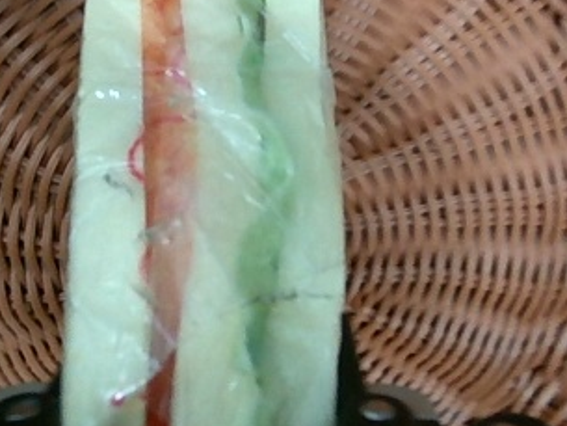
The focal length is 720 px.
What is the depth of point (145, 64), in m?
0.135
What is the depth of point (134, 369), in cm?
11.6
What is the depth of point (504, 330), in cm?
22.9
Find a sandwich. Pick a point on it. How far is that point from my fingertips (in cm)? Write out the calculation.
Where the fingertips would meet: pixel (223, 348), depth: about 16.3 cm
Sandwich: pixel (207, 261), depth: about 12.2 cm
Forward = object depth - fingertip depth = 12.2 - 16.3 = -4.1 cm
Right of the fingertips: about 0.0 cm
Down from the fingertips: about -2.8 cm
Distance = sqrt(forward^2 + right^2 + down^2) = sqrt((-4.1)^2 + 0.0^2 + (-2.8)^2) = 5.0 cm
